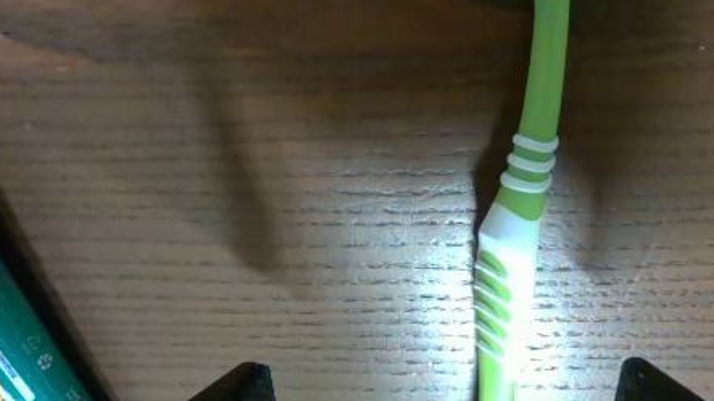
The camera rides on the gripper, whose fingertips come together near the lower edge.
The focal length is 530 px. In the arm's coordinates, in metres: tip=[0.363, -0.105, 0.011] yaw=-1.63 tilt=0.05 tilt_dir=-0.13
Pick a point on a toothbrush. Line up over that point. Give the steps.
Toothbrush: pixel (516, 235)
Where the gripper would land: (425, 317)
Offset right in the image ≈ 0.017 m
Offset up in the image ≈ 0.023 m
Image right, in the arm's axes = (cos(yaw), sin(yaw)) = (cos(-1.63), sin(-1.63)) = (-0.059, -0.998)
Image up, in the arm's axes = (-sin(yaw), cos(yaw)) = (0.998, -0.059)
Move = offset right × image right + offset up × image up = 0.017 × (-0.059, -0.998) + 0.023 × (0.998, -0.059) = (0.022, -0.018) m
Goal = tip + move = (0.363, -0.105) + (0.022, -0.018) = (0.385, -0.123) m
Length of the move = √(0.022² + (-0.018)²) = 0.028 m
Lined up before moving (within 0.02 m)? 0.028 ≥ 0.02, so no
